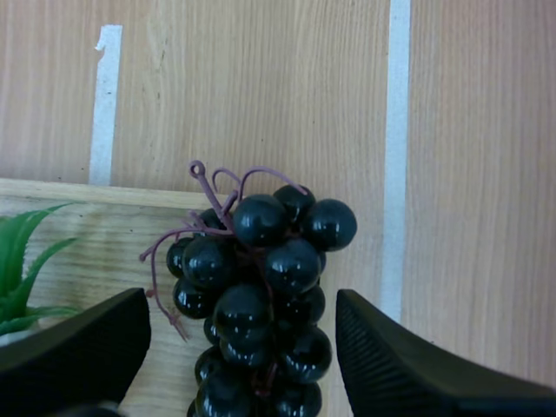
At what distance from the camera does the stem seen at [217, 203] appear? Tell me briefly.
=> The depth is 146 mm.
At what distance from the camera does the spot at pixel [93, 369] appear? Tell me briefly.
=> The depth is 83 mm.
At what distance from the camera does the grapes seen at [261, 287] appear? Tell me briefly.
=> The depth is 122 mm.
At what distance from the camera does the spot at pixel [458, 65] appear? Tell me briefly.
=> The depth is 187 mm.
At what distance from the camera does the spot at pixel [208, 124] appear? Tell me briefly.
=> The depth is 186 mm.
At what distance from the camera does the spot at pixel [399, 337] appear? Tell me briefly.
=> The depth is 78 mm.
